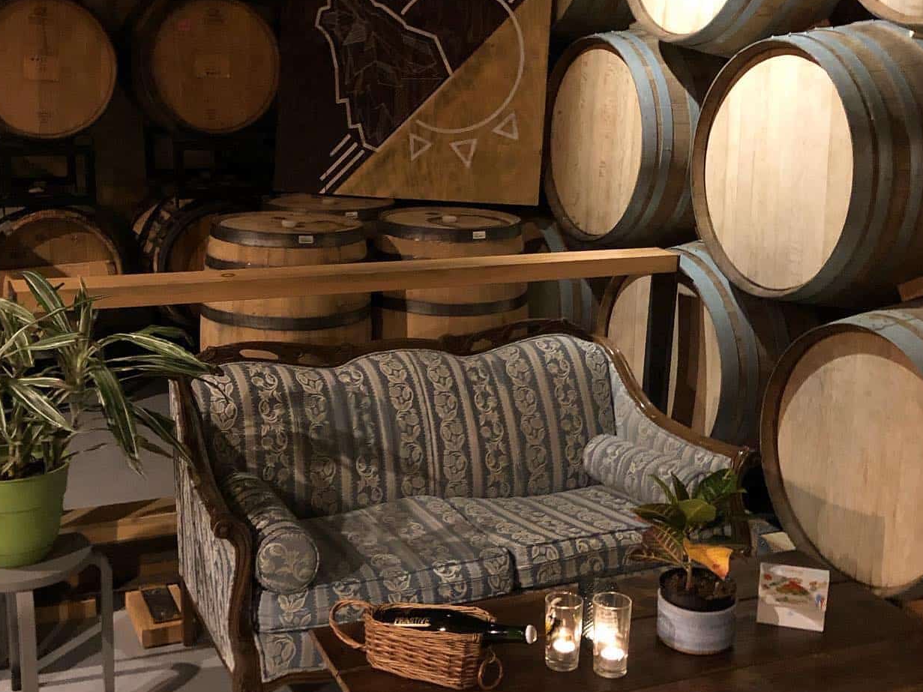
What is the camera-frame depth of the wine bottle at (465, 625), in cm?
208.2
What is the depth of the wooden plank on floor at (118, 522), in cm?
316.4
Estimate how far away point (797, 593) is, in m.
2.275
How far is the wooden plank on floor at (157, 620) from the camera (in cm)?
302.1
